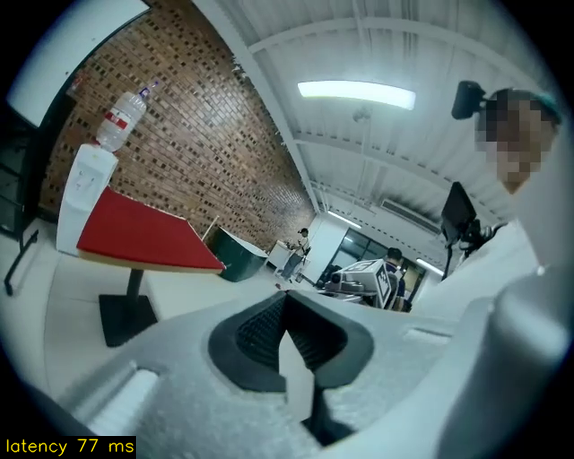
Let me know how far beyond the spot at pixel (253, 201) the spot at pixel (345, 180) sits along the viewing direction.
Relative to the camera, the spot at pixel (345, 180) is deeper than the spot at pixel (253, 201) by 2.1 feet.
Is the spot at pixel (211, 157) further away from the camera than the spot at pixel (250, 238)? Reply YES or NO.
NO
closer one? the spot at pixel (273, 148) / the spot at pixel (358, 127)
Measured from the camera, the closer of the spot at pixel (273, 148) and the spot at pixel (358, 127) is the spot at pixel (358, 127).
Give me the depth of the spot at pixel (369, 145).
From the viewpoint of this photo, the spot at pixel (369, 145) is 5.9 feet away.
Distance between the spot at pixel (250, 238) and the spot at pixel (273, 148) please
The distance from the spot at pixel (250, 238) to the spot at pixel (273, 148) is 5.9 feet.
